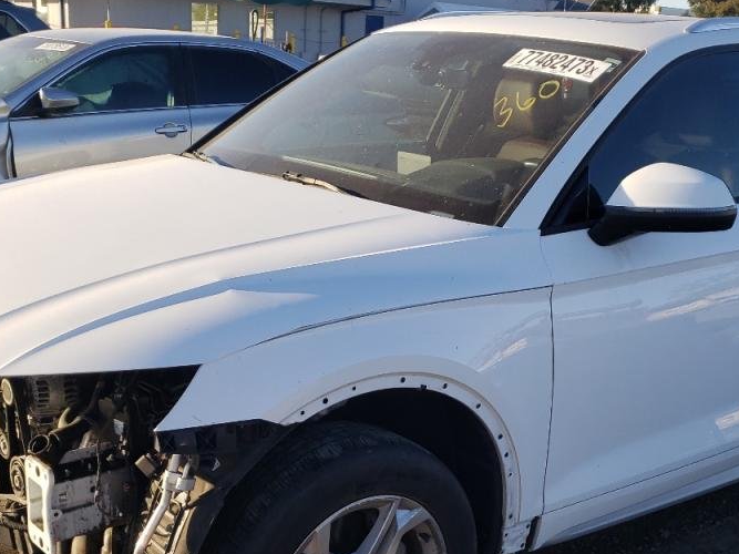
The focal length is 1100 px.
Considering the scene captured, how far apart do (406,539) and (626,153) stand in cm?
139

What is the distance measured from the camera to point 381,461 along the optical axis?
107 inches

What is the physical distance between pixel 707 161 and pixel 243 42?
5781 millimetres

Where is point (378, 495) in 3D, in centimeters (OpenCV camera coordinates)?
(2, 55, 274)

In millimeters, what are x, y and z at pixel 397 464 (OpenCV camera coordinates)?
(70, 473, 2747)

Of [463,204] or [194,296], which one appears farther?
[463,204]

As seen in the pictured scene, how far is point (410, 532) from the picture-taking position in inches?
115

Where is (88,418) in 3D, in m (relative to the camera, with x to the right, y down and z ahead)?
(-0.67, 0.34, 2.64)

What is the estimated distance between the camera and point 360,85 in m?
4.18

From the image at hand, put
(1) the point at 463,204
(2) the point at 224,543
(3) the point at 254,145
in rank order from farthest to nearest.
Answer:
(3) the point at 254,145, (1) the point at 463,204, (2) the point at 224,543

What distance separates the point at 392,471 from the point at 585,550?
5.59 ft

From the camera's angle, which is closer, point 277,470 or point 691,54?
point 277,470

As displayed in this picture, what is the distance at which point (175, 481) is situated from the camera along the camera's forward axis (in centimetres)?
251

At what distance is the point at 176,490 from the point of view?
251cm

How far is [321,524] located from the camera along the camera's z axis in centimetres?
264

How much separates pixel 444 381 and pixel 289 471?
1.63 feet

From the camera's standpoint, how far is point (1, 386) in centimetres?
278

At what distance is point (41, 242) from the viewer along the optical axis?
3076 millimetres

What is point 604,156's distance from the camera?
337 cm

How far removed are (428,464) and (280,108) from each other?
197cm

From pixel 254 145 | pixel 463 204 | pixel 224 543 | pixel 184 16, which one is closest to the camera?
pixel 224 543

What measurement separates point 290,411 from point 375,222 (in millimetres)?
779

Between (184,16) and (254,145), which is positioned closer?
(254,145)
